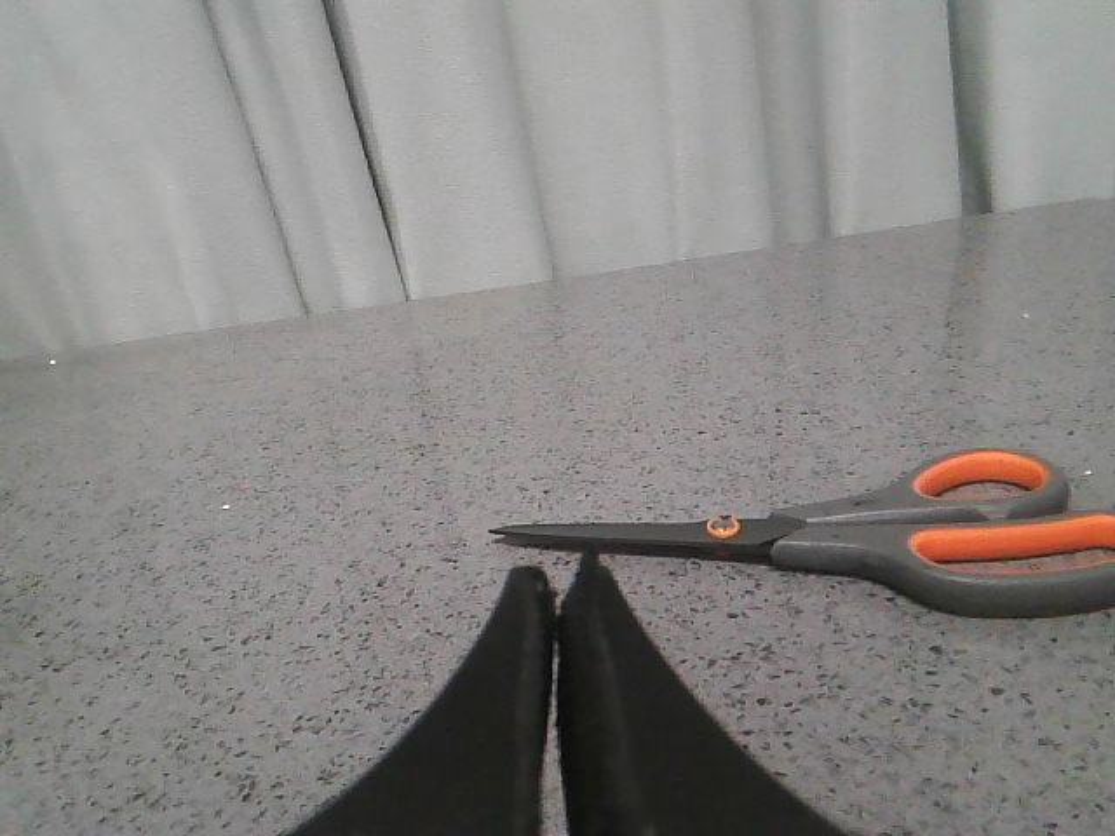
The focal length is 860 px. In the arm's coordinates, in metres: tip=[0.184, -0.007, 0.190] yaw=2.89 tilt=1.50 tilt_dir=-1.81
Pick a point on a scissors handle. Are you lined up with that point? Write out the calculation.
Scissors handle: at (912, 558)
Spot straight below the gripper: below the picture
Offset right in the picture: about 0.092 m
Offset up in the picture: about 0.109 m
Picture right, in the arm's axes = (cos(yaw), sin(yaw)) = (cos(2.89), sin(2.89)) = (-0.969, 0.249)
Picture up, in the arm's axes = (-sin(yaw), cos(yaw)) = (-0.249, -0.969)
Move = offset right * picture right + offset up * picture up = 0.092 * (-0.969, 0.249) + 0.109 * (-0.249, -0.969) = (-0.116, -0.083) m
Goal = tip + move = (0.184, -0.007) + (-0.116, -0.083) = (0.068, -0.090) m
Distance to move = sqrt((-0.116)^2 + (-0.083)^2) = 0.143 m
Lined up (within 0.02 m)? 0.143 >= 0.02, so no
